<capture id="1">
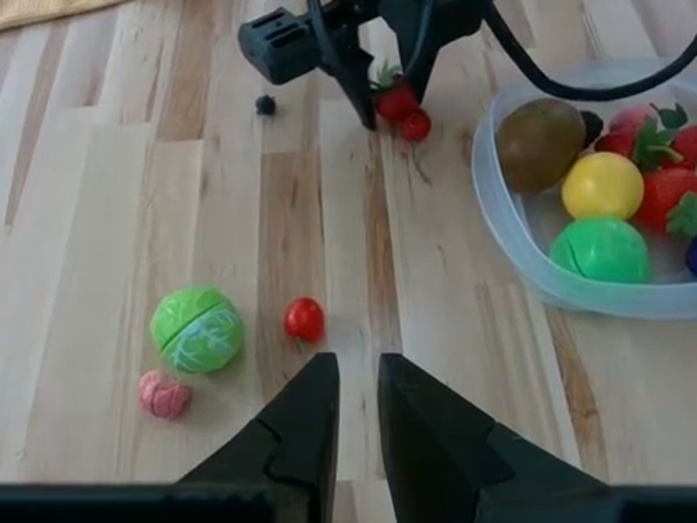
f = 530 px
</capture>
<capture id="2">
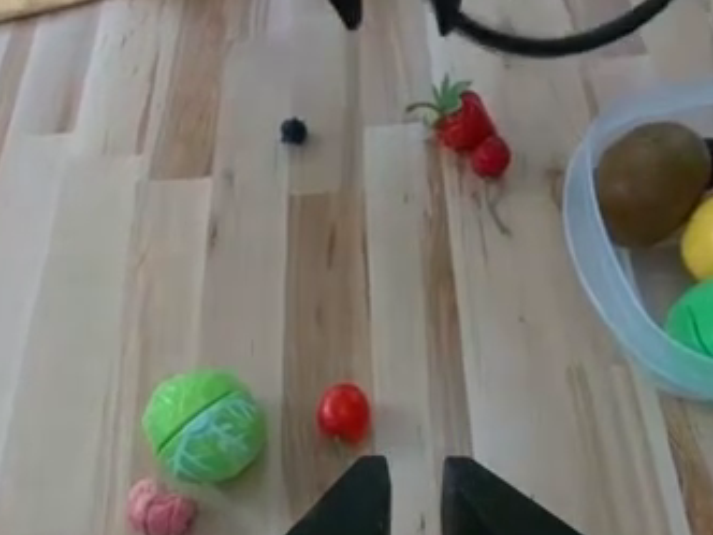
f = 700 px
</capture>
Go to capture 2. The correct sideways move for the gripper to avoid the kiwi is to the left.
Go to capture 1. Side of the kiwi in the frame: right.
